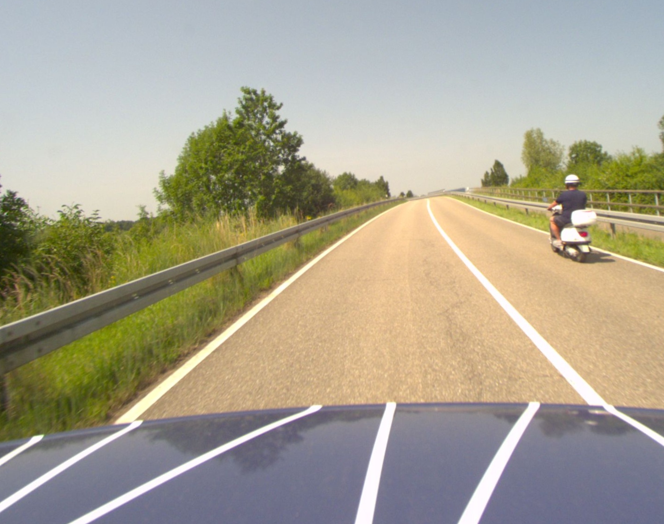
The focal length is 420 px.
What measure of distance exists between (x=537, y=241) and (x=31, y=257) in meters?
11.4

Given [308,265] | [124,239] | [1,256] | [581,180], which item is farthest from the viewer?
[581,180]

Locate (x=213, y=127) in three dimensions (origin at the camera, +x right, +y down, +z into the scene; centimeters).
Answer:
(-540, -631, 1998)

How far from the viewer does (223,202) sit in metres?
20.3

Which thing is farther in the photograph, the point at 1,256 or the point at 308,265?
the point at 308,265

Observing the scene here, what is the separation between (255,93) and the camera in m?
18.6

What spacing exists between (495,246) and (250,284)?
704 centimetres

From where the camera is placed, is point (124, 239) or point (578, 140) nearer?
point (124, 239)

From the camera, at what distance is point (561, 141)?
4634 cm

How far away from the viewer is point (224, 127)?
61.2 feet

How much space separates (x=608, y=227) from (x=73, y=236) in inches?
424

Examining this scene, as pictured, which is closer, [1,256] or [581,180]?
[1,256]

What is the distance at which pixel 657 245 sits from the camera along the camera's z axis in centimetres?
921

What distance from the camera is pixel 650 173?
16733mm

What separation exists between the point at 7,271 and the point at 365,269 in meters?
6.29

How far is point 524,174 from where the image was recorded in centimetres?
4230

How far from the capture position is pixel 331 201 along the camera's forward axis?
29.2 metres

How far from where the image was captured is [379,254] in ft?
35.5

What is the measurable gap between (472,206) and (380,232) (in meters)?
15.0

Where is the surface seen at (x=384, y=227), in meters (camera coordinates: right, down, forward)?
(2.42, -1.53, 18.47)

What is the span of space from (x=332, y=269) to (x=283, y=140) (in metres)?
10.9

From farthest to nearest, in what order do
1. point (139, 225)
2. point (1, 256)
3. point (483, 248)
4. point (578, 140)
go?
1. point (578, 140)
2. point (139, 225)
3. point (483, 248)
4. point (1, 256)

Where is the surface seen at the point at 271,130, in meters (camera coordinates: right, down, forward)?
(-2.48, -5.64, 18.01)
